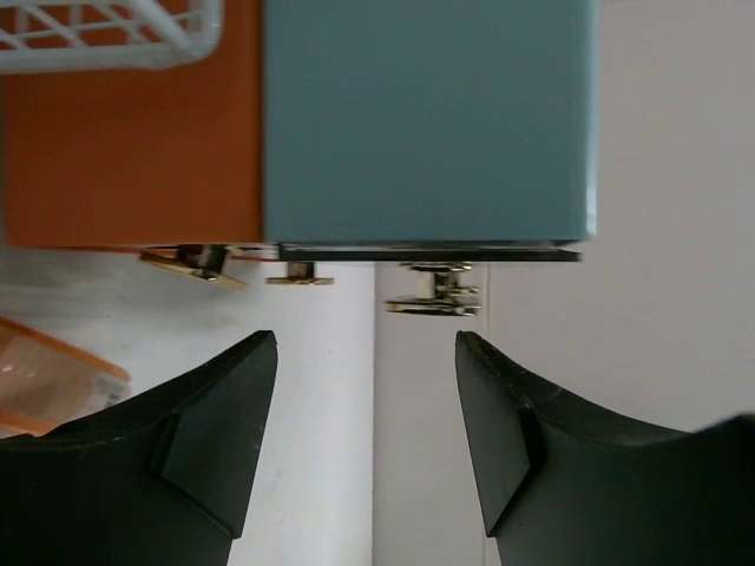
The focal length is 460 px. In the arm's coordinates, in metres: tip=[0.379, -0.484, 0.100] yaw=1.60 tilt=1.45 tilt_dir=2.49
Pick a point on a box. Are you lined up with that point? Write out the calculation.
Box: at (425, 118)
Spot straight below the gripper: (122, 335)
Offset right in the image ≈ -0.049 m, ignoring height (the point only appears right of the landing spot because of the viewpoint)
Offset up in the image ≈ 0.052 m
Image right, in the arm's axes = (cos(yaw), sin(yaw)) = (cos(1.60), sin(1.60)) = (-0.029, 1.000)
Image up, in the arm's axes = (-sin(yaw), cos(yaw)) = (-1.000, -0.029)
Move = offset right · image right + offset up · image up = -0.049 · (-0.029, 1.000) + 0.052 · (-1.000, -0.029) = (-0.051, -0.051) m
Target = tip + move = (0.379, -0.484) + (-0.051, -0.051) = (0.328, -0.535) m
Distance to move = √((-0.051)² + (-0.051)²) = 0.072 m
Lined up (within 0.02 m)? 0.072 ≥ 0.02, so no
